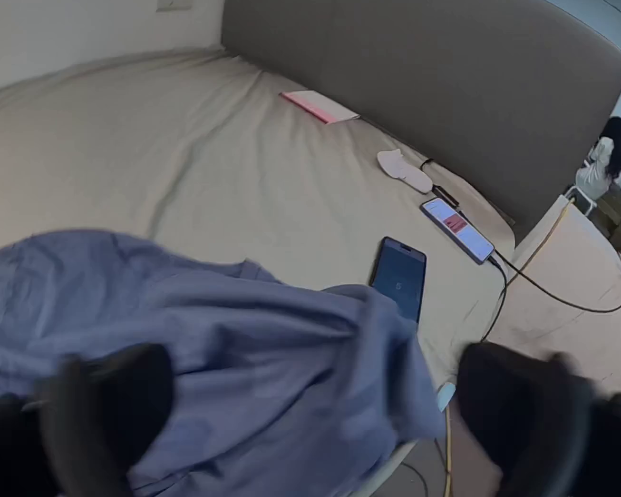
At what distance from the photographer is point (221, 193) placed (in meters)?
0.39

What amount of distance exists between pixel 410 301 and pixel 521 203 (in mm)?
432

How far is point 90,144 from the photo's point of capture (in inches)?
15.04

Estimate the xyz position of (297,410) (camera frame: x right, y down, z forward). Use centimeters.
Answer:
(-1.1, 13.1, 19.5)

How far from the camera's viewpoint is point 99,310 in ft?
0.72

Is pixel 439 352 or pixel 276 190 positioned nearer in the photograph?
pixel 439 352

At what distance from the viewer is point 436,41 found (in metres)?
0.45

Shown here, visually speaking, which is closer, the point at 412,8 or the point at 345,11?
the point at 412,8

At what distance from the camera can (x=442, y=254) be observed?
16.42 inches

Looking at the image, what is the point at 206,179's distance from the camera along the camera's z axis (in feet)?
1.30

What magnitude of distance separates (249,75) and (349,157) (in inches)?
21.69

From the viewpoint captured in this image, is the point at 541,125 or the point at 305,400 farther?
the point at 541,125

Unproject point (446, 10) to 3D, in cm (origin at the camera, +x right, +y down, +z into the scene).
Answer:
(30.8, -52.4, 39.1)

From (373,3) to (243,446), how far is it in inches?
34.49

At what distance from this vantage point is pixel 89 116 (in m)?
0.44

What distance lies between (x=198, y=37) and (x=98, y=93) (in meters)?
0.72

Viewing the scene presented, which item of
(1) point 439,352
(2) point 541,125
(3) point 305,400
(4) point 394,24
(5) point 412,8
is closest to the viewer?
(3) point 305,400

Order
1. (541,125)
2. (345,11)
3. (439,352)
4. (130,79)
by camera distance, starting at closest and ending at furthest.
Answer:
(439,352) → (541,125) → (345,11) → (130,79)

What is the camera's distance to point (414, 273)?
369 mm

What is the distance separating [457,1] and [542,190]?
0.47 metres

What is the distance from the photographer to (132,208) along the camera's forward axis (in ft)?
1.06

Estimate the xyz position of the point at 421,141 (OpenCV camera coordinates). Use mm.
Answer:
(284, -270, 616)

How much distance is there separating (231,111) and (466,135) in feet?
1.85
